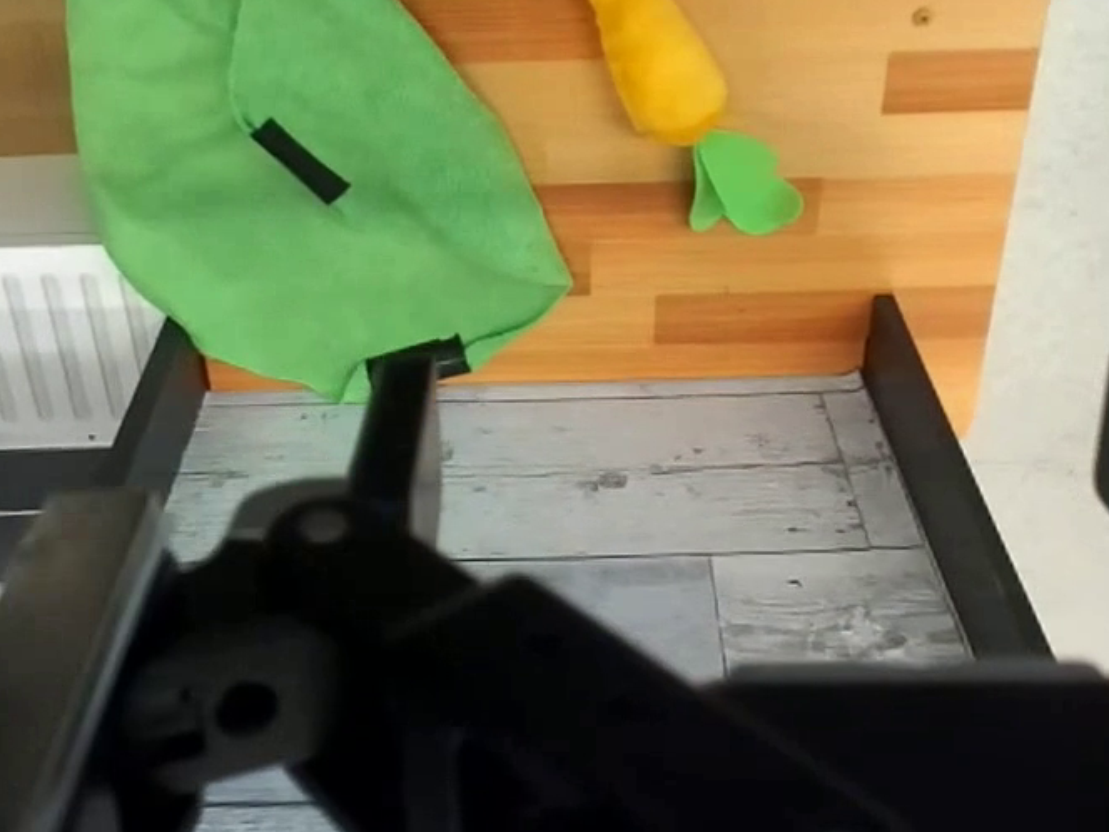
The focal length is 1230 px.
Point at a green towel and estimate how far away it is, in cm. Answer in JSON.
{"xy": [288, 40], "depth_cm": 51.4}
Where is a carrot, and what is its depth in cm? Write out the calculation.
Position in the image: (652, 52)
Edges: (622, 106), (710, 52)
Size in the image = √((710 − 622)² + (106 − 52)²) = 103 px
True size ≈ 4.3 cm
Distance = focal length × true size / size in the image = 1230 × 4.3 / 103 = 51.3 cm
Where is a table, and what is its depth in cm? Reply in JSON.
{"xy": [932, 224], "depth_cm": 58.2}
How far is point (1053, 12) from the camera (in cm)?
110.7
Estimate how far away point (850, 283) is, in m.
0.60
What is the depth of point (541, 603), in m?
0.09
